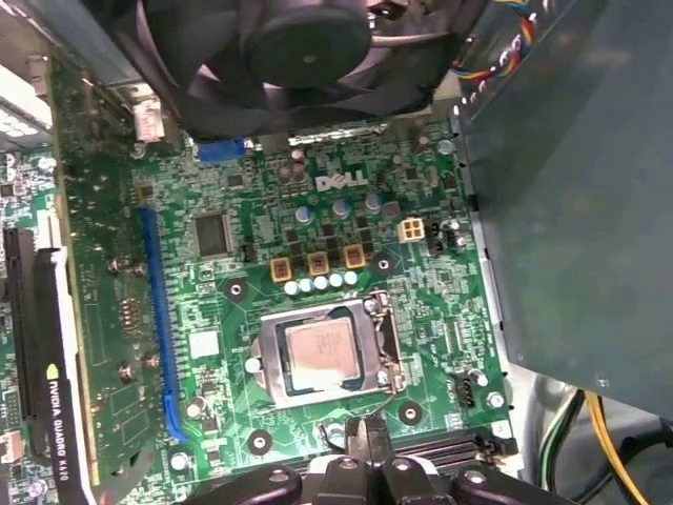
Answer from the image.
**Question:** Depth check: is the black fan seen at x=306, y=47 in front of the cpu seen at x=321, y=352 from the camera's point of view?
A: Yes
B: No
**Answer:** A

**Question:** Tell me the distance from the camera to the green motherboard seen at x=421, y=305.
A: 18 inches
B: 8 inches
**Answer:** B

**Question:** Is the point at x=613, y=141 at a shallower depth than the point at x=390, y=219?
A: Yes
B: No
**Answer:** A

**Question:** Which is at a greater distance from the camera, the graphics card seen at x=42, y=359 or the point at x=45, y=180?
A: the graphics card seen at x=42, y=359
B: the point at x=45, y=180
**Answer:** B

